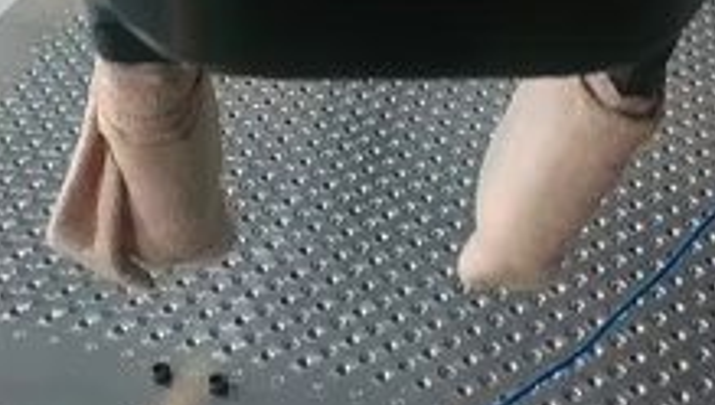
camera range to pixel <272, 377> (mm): 491
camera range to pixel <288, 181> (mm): 609
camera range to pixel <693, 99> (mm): 679
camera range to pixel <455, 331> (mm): 516
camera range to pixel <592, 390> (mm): 488
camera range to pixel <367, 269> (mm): 550
